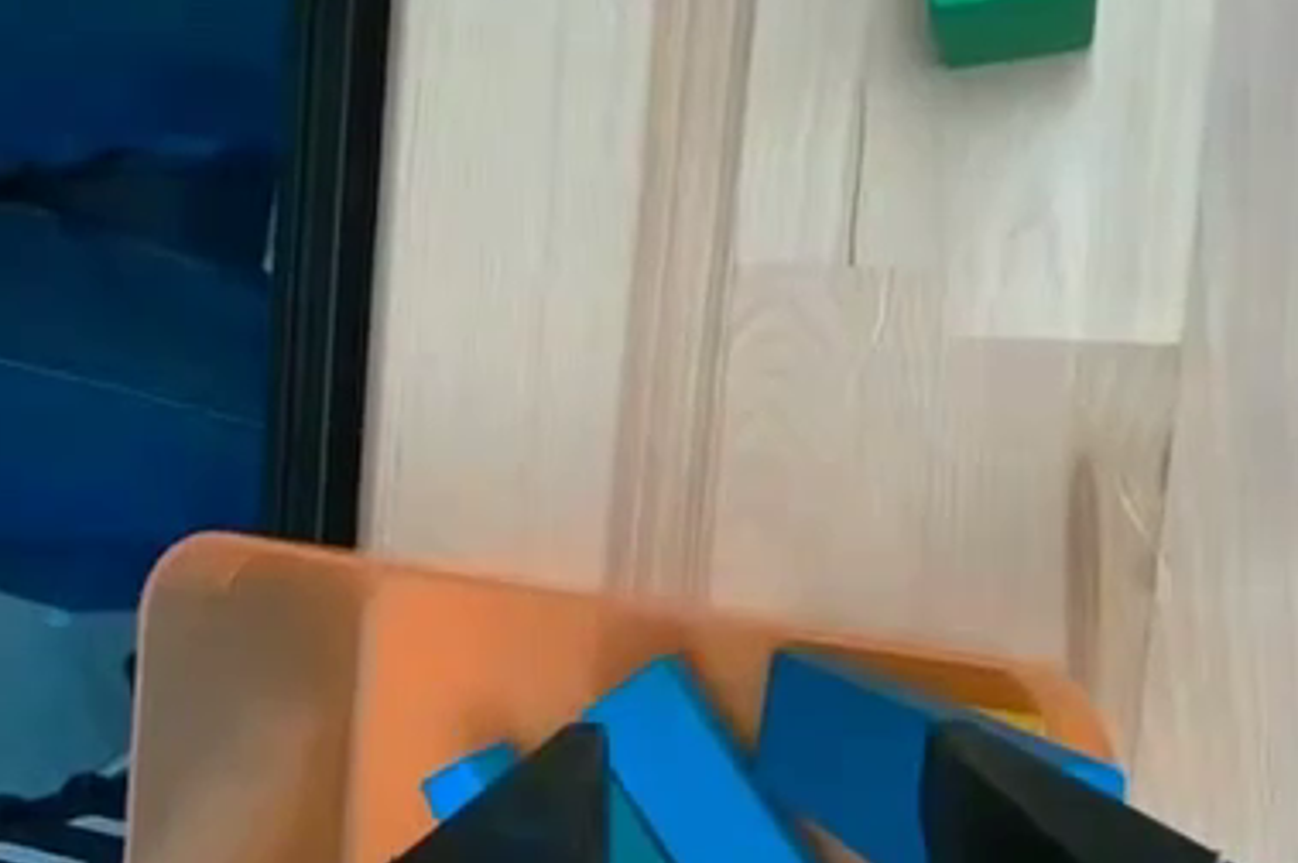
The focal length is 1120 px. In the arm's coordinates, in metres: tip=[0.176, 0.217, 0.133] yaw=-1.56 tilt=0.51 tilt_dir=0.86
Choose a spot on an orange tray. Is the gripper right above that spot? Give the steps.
Orange tray: at (272, 758)
Going straight down, the gripper lands at: (973, 660)
Error right in the image ≈ -0.159 m
Error up in the image ≈ -0.027 m
Image right, in the arm's axes = (cos(yaw), sin(yaw)) = (cos(-1.56), sin(-1.56)) = (0.011, -1.000)
Image up, in the arm's axes = (-sin(yaw), cos(yaw)) = (1.000, 0.011)
Move = error right × image right + error up × image up = -0.159 × (0.011, -1.000) + (-0.027) × (1.000, 0.011) = (-0.029, 0.159) m
Target = tip + move = (0.176, 0.217) + (-0.029, 0.159) = (0.147, 0.376) m
Length of the move = √((-0.029)² + 0.159²) = 0.162 m
Lined up (within 0.02 m)? 0.162 ≥ 0.02, so no
